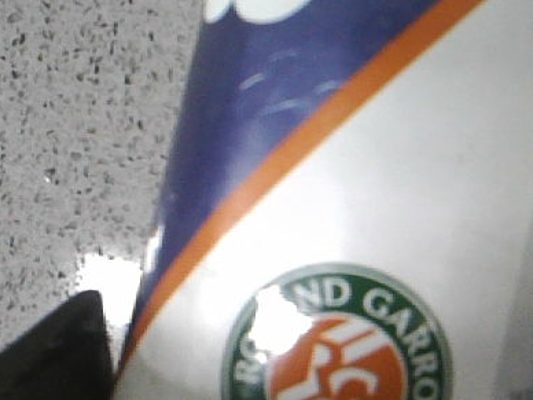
distance from camera to the can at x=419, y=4: 9 cm
the can left or right of hand: Right
Up/down (gripper camera) from the gripper's centerline to the can: Up
